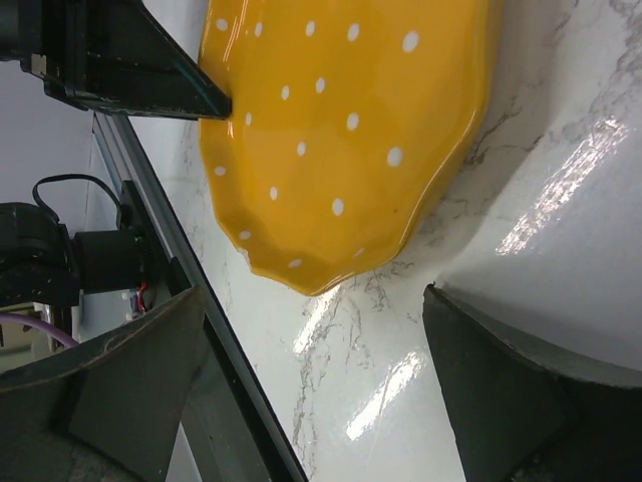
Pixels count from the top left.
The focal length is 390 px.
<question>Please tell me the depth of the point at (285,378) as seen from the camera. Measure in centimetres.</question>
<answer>~23.9 cm</answer>
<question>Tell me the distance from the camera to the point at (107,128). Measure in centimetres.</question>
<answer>~53.1 cm</answer>
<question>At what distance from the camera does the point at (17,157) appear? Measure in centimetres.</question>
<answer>~58.1 cm</answer>
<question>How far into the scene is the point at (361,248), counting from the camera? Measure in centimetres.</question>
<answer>~16.8 cm</answer>
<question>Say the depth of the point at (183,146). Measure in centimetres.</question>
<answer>~33.6 cm</answer>
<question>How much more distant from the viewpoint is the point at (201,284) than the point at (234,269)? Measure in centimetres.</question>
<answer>~5.7 cm</answer>
